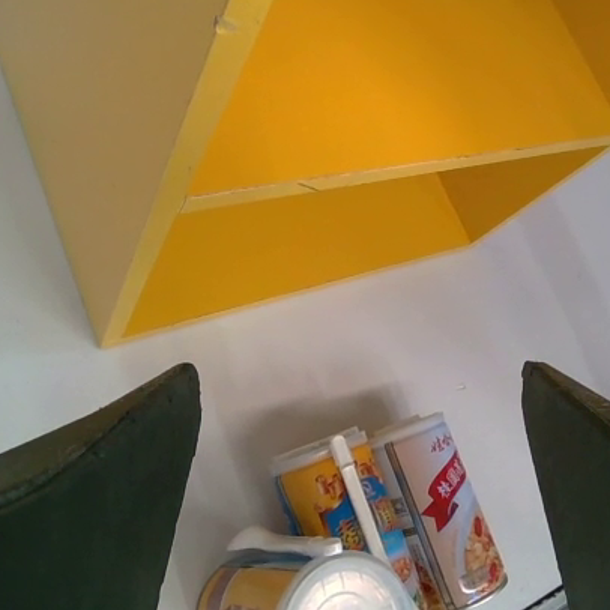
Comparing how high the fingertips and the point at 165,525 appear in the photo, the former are higher.
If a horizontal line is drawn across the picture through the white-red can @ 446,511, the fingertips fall above it.
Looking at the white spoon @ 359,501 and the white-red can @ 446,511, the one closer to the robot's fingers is the white spoon.
